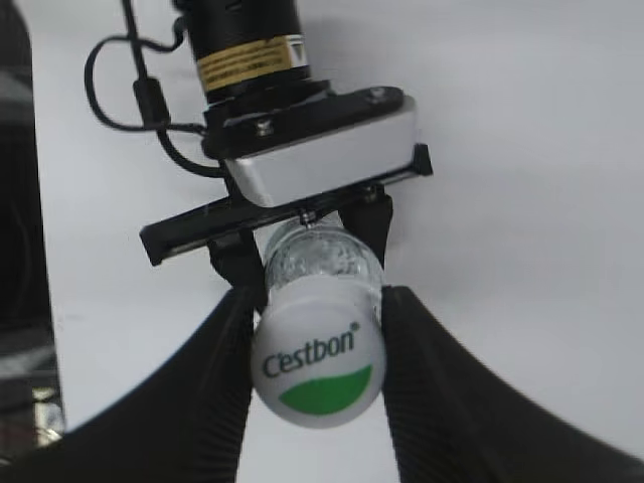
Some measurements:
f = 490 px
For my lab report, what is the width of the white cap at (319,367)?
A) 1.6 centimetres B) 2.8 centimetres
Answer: B
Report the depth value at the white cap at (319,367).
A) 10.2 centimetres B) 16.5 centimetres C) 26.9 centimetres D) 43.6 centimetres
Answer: A
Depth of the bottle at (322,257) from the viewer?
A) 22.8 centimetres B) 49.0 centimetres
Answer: A
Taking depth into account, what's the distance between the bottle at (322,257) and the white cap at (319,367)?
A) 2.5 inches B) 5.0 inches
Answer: B
